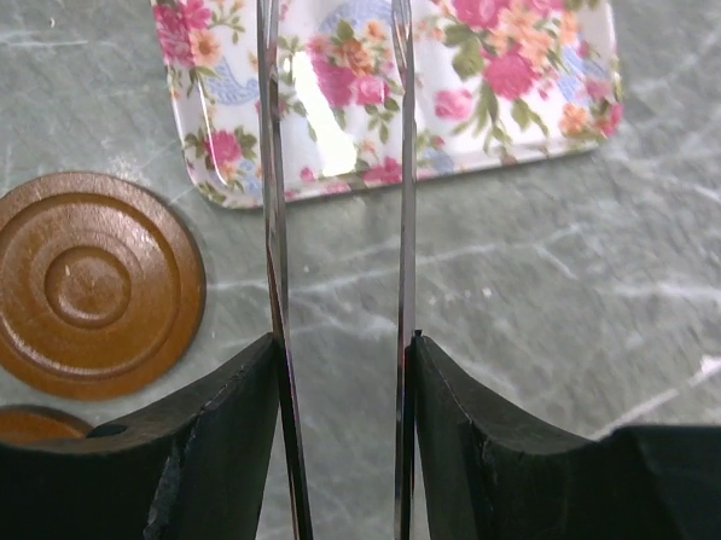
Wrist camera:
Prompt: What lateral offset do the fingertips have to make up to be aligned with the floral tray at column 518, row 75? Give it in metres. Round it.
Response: Estimate: 0.08 m right.

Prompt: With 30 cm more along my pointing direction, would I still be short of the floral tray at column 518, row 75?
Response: no

